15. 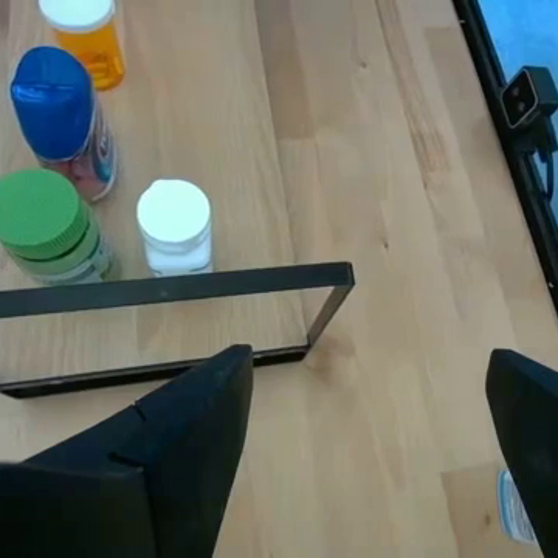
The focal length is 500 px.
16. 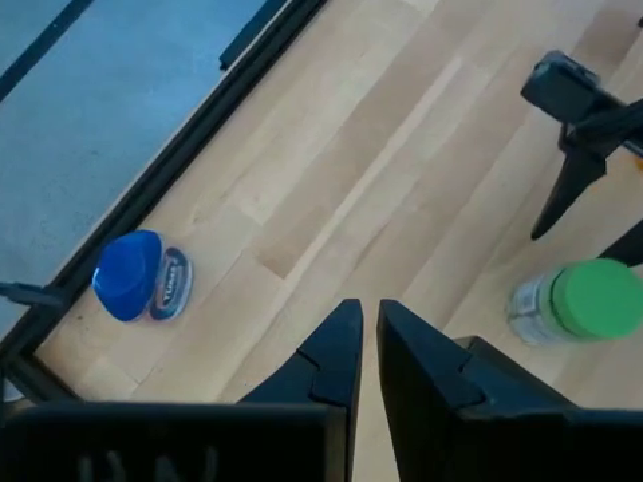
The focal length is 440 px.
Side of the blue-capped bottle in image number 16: left.
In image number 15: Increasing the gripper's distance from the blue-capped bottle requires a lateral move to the right.
